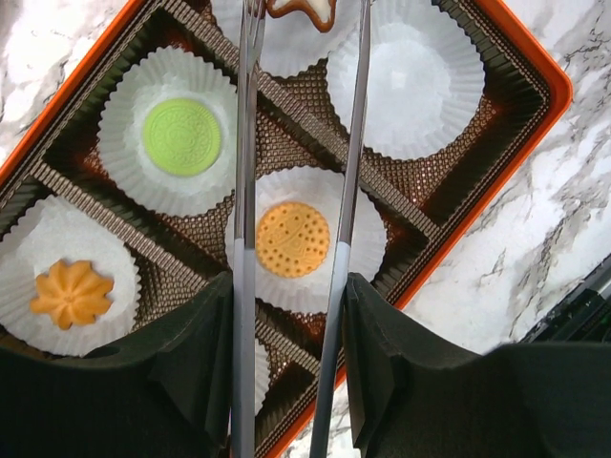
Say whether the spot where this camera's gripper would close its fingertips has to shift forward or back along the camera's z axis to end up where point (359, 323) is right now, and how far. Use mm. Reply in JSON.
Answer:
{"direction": "back", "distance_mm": 46}

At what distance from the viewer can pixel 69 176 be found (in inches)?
7.35

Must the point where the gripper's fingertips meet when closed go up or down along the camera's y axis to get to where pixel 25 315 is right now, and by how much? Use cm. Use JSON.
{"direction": "down", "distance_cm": 2.9}

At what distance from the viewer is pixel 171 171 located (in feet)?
0.727

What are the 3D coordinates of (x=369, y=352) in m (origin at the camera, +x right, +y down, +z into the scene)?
(0.014, 0.028, 0.087)

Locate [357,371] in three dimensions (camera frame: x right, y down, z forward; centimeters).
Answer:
(1.4, 4.0, 10.9)

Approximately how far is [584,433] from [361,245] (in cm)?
21.6

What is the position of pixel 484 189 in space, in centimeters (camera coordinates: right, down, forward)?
(10.0, -2.5, 21.1)

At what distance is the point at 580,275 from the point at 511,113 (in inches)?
5.79

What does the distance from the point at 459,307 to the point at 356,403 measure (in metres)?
0.193

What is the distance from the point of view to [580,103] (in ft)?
0.867

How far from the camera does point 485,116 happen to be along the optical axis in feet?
0.811

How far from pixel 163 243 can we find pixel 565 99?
23.2 centimetres

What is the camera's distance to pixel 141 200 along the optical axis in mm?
215

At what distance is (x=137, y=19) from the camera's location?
17.6 centimetres

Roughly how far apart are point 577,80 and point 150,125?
28.8 centimetres

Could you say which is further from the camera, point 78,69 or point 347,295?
point 78,69

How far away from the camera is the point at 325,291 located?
0.247 meters

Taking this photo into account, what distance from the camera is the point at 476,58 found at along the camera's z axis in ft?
0.716

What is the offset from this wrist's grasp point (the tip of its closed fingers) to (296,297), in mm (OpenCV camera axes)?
(-1, 22, 92)

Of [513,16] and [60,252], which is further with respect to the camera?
[60,252]

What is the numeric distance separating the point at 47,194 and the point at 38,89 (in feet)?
0.215

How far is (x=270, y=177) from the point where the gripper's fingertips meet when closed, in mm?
93

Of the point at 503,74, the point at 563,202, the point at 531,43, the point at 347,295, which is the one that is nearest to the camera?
the point at 347,295

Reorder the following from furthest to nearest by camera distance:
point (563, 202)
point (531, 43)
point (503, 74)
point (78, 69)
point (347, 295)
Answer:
point (563, 202) → point (503, 74) → point (531, 43) → point (78, 69) → point (347, 295)

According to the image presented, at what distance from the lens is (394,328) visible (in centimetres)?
8.7
